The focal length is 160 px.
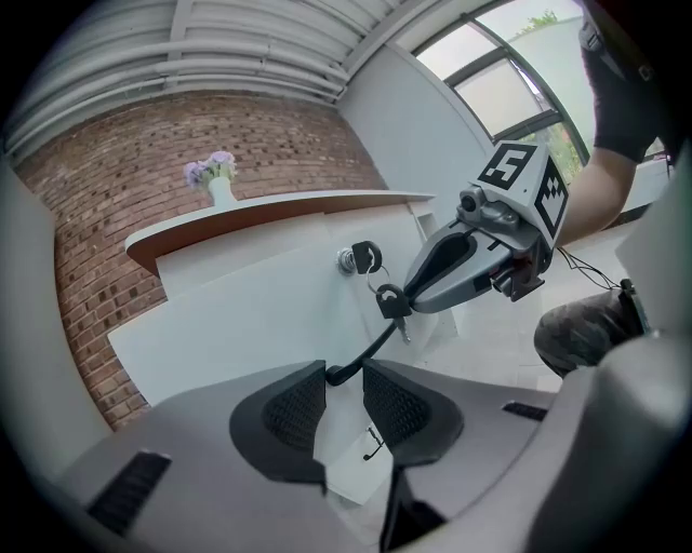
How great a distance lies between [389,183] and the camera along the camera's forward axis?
174.5cm

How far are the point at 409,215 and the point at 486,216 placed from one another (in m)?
0.605

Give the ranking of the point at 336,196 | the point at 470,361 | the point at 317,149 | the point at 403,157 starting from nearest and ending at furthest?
the point at 336,196 < the point at 470,361 < the point at 317,149 < the point at 403,157

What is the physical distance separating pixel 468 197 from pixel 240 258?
321mm

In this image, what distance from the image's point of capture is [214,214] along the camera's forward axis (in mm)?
171

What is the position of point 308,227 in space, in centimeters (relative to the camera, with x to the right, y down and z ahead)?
(-7.9, -10.5, 33.2)

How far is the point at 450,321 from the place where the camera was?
2.497 feet

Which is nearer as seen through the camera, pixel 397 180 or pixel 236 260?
pixel 236 260

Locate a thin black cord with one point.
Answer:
[373, 350]

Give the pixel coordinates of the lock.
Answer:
(348, 259)

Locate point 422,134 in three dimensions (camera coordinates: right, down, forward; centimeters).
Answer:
(80.5, -151.3, 131.4)

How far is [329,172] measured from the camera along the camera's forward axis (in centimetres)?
125.9

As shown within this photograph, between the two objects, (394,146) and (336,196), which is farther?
(394,146)

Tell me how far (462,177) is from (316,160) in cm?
140.0

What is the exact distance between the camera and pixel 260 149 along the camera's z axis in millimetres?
913

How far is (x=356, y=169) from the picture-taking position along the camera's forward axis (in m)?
1.495

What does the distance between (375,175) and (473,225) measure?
1904 millimetres

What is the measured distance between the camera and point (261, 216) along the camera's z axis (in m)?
0.246

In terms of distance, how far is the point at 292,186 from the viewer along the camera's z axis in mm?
1016
